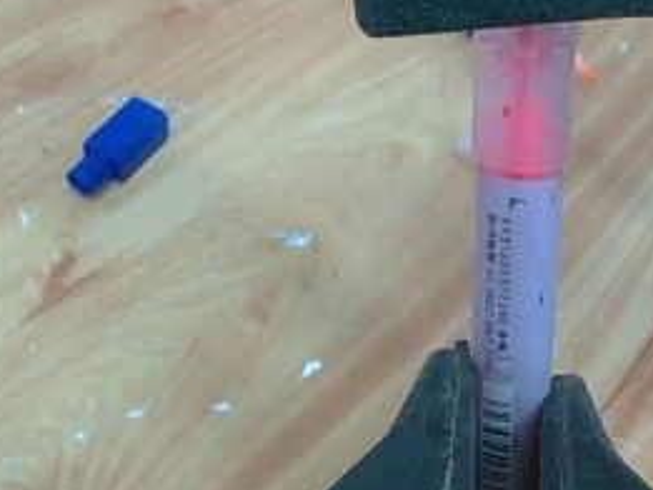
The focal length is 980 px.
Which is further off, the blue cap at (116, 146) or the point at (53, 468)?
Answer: blue cap at (116, 146)
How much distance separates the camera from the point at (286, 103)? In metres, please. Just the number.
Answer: 0.329
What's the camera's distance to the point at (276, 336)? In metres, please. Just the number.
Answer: 0.279
